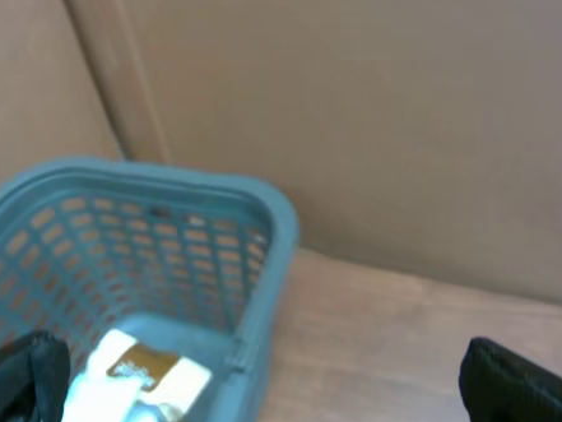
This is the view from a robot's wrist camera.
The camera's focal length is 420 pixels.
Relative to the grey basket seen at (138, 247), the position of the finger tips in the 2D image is lower.
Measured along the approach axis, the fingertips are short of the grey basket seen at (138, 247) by 13.5 inches.
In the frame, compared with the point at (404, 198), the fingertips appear lower.
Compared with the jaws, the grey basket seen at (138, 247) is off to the left.
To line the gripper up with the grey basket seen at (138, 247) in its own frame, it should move 5.6 inches left and 7.1 inches down.
